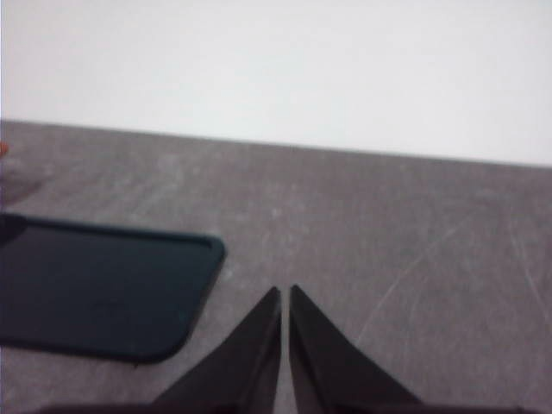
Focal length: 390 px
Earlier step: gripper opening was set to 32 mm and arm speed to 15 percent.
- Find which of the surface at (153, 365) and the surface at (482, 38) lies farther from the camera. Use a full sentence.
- Of the surface at (153, 365) and the surface at (482, 38), the more distant from the viewpoint is the surface at (482, 38).
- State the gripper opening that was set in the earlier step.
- 32 mm
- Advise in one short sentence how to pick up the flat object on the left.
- Grip it by its raised rim and keep it level while lifting.
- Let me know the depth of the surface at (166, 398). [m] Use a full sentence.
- The distance from the camera to the surface at (166, 398) is 0.068 meters.
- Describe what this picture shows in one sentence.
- A dark, shallow tray with rounded corners sits at the left of a scuffed grey-brown surface, with a pale background behind and dark gripper fingers at the bottom edge.
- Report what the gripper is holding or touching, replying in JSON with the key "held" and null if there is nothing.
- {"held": null}
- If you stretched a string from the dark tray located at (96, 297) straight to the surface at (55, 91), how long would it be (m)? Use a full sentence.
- From the dark tray located at (96, 297) to the surface at (55, 91) it is 0.567 meters.
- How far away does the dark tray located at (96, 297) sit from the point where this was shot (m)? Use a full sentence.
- The picture puts the dark tray located at (96, 297) at a depth of 0.323 meters.
